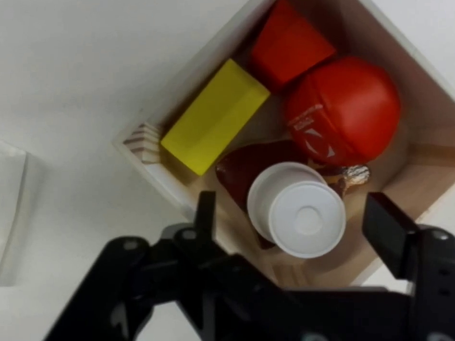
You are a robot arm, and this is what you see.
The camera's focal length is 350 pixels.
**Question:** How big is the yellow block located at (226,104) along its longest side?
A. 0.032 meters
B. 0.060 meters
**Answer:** B

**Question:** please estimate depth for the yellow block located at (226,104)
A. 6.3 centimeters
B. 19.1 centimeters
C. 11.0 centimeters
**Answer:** B

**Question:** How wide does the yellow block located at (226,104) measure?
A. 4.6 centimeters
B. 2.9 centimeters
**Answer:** B

